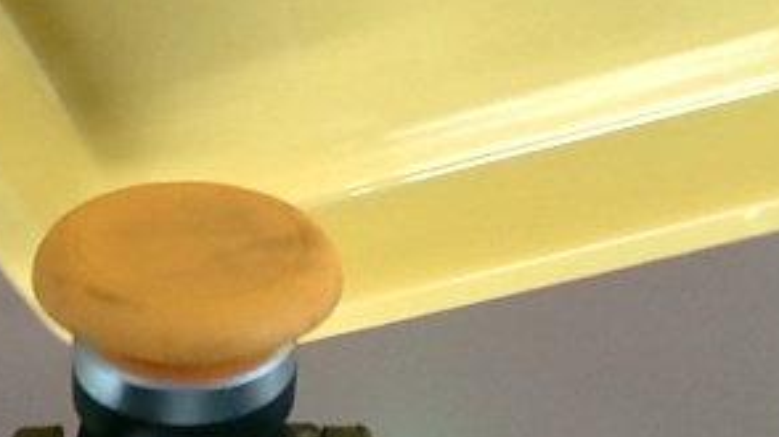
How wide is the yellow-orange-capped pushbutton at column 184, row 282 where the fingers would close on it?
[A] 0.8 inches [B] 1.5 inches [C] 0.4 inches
B
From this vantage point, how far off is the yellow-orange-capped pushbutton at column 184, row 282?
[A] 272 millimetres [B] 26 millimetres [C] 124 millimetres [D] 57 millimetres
C
